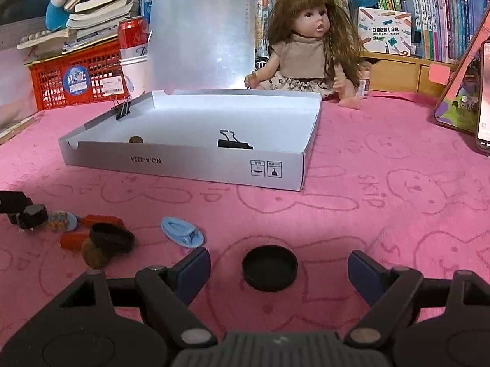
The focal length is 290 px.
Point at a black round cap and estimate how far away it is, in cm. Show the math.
Location: (270, 267)
Opposite edges: (242, 268), (298, 268)
Size in the image = 298 - 242 = 56 px
True size ≈ 3.4 cm
Distance from the camera = focal length × true size / size in the image = 290 × 3.4 / 56 = 17.6 cm
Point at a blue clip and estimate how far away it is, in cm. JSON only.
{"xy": [182, 231], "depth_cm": 19.0}
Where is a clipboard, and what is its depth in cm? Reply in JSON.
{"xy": [203, 33], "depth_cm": 51.9}
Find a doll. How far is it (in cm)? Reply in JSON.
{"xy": [308, 48], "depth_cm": 48.1}
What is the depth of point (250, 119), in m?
0.401
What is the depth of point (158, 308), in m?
0.066
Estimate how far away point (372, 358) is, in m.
0.048
